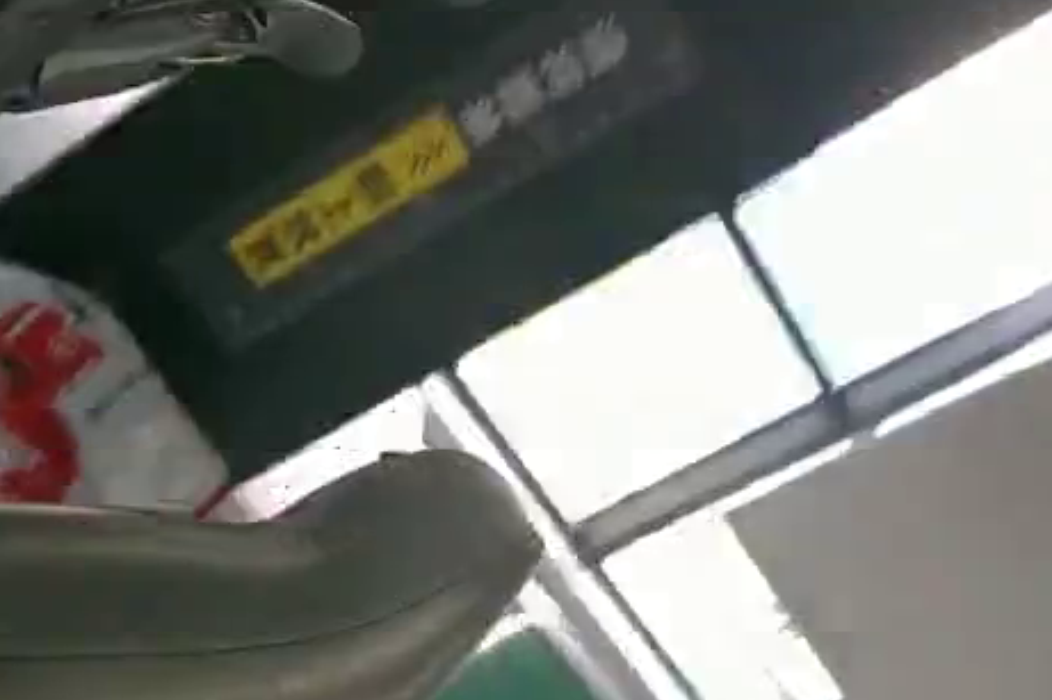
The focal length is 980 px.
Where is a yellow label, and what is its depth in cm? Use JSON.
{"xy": [421, 156], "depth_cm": 32.5}
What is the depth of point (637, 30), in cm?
30.6
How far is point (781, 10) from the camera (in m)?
0.30
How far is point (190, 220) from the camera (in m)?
0.34
